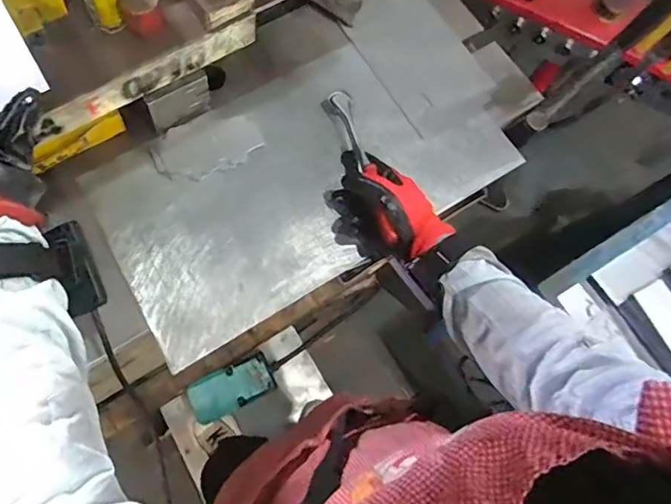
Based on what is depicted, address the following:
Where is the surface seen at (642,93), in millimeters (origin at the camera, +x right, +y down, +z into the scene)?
(652, -347, 1186)

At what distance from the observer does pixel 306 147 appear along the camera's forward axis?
2.121 feet

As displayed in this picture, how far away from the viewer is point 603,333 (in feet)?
4.75

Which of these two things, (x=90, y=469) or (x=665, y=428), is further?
(x=90, y=469)

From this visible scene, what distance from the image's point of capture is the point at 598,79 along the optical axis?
1.18 meters

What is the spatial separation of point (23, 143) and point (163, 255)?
0.22 metres

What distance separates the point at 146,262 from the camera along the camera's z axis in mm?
576

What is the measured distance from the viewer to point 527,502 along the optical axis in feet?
0.84

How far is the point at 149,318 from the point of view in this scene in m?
0.57

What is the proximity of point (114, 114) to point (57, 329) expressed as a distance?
0.33 meters

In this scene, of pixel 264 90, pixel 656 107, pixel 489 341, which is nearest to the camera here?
pixel 489 341

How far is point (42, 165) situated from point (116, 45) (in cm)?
16.6

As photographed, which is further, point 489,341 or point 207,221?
point 207,221

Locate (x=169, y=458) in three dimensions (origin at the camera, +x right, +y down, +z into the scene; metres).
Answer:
(-0.414, 0.501, 1.307)

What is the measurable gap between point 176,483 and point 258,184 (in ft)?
3.21

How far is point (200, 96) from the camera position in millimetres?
582

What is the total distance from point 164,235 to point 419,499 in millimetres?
413

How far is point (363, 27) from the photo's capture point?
0.70 m

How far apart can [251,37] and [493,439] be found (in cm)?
46.8

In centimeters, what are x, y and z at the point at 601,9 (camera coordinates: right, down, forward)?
(55.2, -51.4, 112.4)

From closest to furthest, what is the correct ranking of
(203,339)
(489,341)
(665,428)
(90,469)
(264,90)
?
1. (665,428)
2. (90,469)
3. (489,341)
4. (203,339)
5. (264,90)

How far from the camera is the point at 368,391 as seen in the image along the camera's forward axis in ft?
4.70

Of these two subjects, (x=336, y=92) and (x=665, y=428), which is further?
(x=336, y=92)
